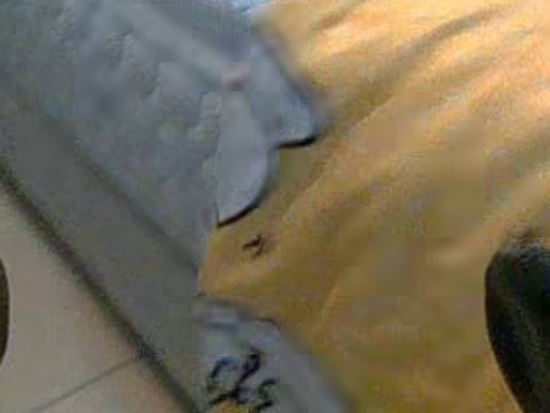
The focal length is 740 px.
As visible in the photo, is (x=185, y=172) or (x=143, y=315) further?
(x=143, y=315)

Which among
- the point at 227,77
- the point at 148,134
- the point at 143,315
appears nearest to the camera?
the point at 227,77

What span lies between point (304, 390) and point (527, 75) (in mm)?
262

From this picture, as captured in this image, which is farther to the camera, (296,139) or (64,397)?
(64,397)

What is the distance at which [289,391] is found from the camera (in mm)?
545

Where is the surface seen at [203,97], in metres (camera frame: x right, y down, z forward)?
(-0.056, -0.085, 0.577)

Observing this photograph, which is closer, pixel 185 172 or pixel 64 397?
pixel 185 172

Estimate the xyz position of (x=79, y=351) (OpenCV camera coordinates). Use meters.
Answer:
(-0.254, 0.189, 0.940)

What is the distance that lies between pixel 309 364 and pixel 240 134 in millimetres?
161

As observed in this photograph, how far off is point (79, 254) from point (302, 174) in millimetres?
624

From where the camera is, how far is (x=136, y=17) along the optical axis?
63.7 centimetres

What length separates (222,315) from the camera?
57.1 cm

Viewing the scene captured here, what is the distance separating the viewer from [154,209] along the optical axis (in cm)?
73.2

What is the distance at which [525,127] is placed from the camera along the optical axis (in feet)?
1.156

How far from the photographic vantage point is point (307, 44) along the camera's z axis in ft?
1.505

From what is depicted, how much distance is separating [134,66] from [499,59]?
37.4cm

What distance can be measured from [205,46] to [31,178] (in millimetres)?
593

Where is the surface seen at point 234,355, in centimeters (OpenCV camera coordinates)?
(-3.3, 11.9, 59.4)

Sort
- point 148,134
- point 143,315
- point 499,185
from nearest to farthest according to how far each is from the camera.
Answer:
point 499,185 < point 148,134 < point 143,315

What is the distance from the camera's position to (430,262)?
1.236 feet

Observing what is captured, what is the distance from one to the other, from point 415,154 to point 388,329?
0.312 feet

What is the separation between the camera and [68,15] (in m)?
0.748

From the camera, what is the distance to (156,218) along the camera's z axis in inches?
28.95
